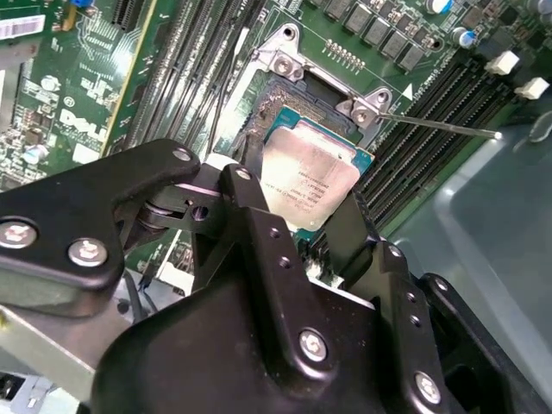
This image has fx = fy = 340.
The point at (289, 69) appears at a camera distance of 6.4 inches.
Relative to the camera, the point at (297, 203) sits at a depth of 6.2 inches.
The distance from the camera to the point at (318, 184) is 6.0 inches.
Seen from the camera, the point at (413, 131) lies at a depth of 7.1 inches.
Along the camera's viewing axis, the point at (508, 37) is 6.1 inches out.
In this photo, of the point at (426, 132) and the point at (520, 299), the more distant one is the point at (426, 132).
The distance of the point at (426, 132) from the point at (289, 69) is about 3.1 inches.
